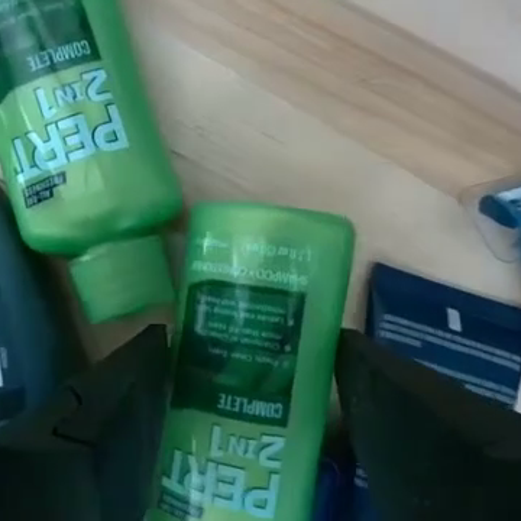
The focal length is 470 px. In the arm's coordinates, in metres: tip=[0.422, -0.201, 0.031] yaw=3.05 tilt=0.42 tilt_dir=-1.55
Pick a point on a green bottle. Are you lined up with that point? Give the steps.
Green bottle: pixel (268, 252)
Where the gripper would land: (252, 346)
Gap right in the picture ≈ 0.002 m
Gap up in the picture ≈ 0.021 m
Picture right, in the arm's axes = (cos(yaw), sin(yaw)) = (cos(3.05), sin(3.05)) = (-0.996, 0.091)
Picture up, in the arm's axes = (-sin(yaw), cos(yaw)) = (-0.091, -0.996)
Move = gap right × picture right + gap up × picture up = 0.002 × (-0.996, 0.091) + 0.021 × (-0.091, -0.996) = (-0.004, -0.021) m
New position = tip + move = (0.422, -0.201) + (-0.004, -0.021) = (0.418, -0.222) m
Length of the move = √((-0.004)² + (-0.021)²) = 0.021 m
Lined up (within 0.02 m)? 0.021 ≥ 0.02, so no
